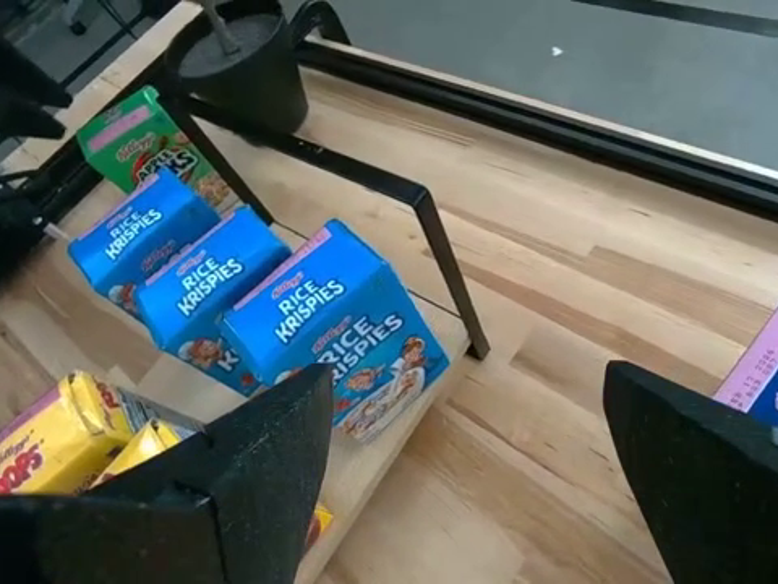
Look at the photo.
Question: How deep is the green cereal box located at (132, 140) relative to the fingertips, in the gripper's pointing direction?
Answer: Counting only the direction the gripper points, the green cereal box located at (132, 140) is ahead of the jaw tips by 13.5 in.

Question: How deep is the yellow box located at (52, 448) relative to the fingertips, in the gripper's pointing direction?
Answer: Counting only the direction the gripper points, the yellow box located at (52, 448) is ahead of the jaw tips by 3.4 in.

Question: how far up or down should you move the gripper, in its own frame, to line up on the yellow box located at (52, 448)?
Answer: In gripper coordinates, the vertical correction needed to align with the yellow box located at (52, 448) is 3.3 in down.

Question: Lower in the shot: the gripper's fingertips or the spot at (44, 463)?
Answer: In the shot, the spot at (44, 463) appears lower than the gripper's fingertips.

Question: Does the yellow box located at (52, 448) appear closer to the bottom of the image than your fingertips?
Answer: Yes.

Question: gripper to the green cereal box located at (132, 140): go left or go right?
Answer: Relative to the gripper, the green cereal box located at (132, 140) is on the left.

